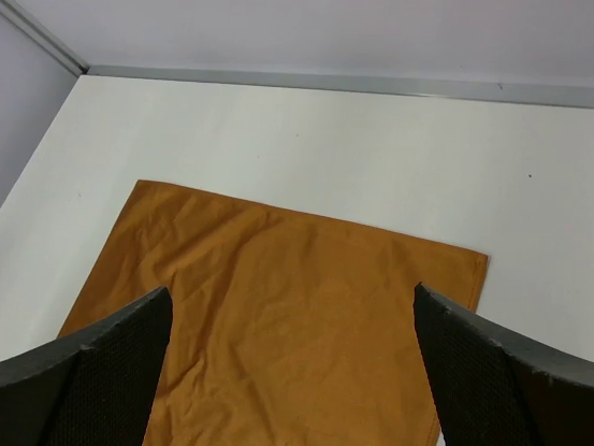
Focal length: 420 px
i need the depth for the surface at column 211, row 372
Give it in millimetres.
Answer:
435 millimetres
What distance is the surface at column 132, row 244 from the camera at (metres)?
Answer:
0.565 metres
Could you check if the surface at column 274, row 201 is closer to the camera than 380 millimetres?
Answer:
nope
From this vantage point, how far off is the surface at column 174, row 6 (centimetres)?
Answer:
54.9 centimetres
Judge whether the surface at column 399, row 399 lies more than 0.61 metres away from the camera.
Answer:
nope
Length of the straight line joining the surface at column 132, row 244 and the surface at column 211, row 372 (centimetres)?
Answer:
22.5 centimetres
